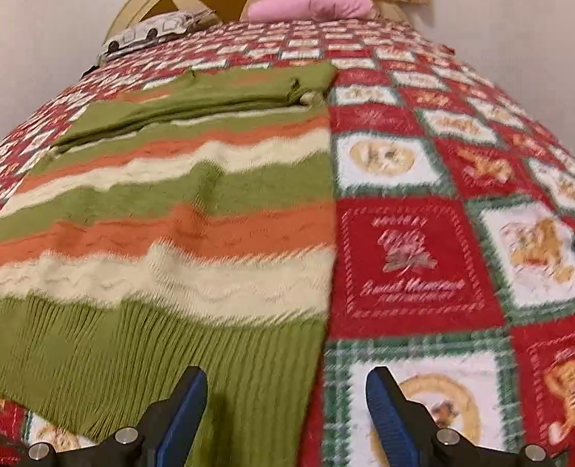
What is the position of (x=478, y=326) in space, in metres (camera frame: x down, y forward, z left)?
(0.043, 0.136, -0.097)

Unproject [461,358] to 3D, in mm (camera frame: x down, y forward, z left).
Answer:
(55, 125, -83)

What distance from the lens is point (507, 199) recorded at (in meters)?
0.200

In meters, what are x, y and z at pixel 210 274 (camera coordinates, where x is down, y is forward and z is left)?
(0.022, 0.171, 0.043)

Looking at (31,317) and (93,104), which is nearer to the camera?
(31,317)

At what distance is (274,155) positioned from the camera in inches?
9.66

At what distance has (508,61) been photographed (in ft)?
4.513

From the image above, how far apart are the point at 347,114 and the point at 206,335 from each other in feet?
0.864

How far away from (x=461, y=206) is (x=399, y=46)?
0.662 metres

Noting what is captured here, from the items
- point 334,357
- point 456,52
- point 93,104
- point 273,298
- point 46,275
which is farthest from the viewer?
point 456,52

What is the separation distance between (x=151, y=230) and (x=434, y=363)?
0.189 metres

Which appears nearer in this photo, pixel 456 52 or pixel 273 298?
pixel 273 298

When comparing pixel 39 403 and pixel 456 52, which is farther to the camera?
pixel 456 52

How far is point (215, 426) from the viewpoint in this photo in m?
0.115

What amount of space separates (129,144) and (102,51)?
66.92 inches

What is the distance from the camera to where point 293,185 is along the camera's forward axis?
0.704ft

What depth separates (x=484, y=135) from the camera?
0.280m

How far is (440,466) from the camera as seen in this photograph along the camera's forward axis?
5.5cm

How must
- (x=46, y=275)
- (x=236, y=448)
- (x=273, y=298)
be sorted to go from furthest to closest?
(x=46, y=275) → (x=273, y=298) → (x=236, y=448)

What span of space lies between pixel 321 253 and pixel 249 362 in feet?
0.230

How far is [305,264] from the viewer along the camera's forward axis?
0.169 meters

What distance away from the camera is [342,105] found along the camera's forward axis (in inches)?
13.69

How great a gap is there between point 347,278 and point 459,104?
33.7 centimetres
